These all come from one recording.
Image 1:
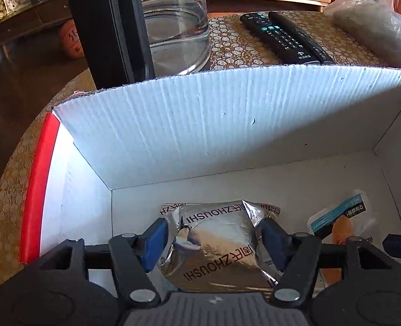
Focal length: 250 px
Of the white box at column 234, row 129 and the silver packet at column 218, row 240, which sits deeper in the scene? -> I think the white box.
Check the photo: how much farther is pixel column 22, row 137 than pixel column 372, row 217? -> Looks like 4.2 inches.
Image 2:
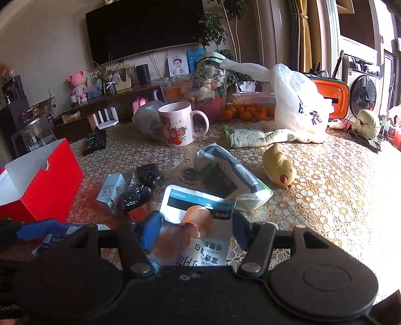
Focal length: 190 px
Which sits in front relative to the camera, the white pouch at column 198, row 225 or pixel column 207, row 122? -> Pretty sure it's the white pouch at column 198, row 225.
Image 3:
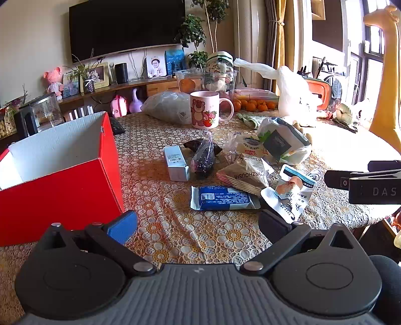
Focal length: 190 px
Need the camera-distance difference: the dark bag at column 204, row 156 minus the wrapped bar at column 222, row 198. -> The dark bag at column 204, row 156 sits 1.9 inches further back.
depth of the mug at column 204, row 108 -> About 18.9 inches.
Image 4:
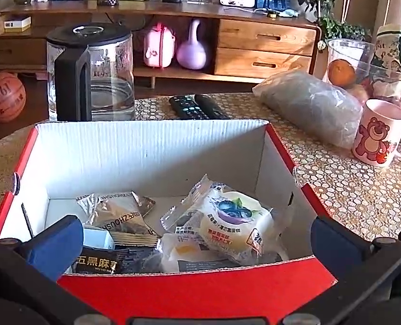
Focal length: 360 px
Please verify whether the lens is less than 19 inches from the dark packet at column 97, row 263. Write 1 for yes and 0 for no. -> 1
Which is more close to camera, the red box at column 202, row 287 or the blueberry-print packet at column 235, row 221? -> It's the red box.
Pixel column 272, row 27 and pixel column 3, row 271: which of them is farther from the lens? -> Pixel column 272, row 27 is deeper.
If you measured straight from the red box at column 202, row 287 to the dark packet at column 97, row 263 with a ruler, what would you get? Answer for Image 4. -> Just about 4.1 inches.
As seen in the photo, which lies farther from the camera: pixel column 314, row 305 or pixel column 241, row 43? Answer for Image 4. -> It would be pixel column 241, row 43.
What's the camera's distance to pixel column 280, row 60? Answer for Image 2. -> 51.3 inches or so.
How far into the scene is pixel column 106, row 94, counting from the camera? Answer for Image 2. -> Around 61.6 inches.
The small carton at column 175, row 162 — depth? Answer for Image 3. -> Somewhere near 12.5 inches.
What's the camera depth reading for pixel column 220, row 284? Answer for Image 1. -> Its depth is about 5.1 inches.
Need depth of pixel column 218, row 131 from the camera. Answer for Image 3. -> 19.6 inches.
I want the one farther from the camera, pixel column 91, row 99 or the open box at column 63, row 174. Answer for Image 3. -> That would be pixel column 91, row 99.
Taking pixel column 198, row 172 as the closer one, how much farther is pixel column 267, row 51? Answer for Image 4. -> About 49.5 inches.
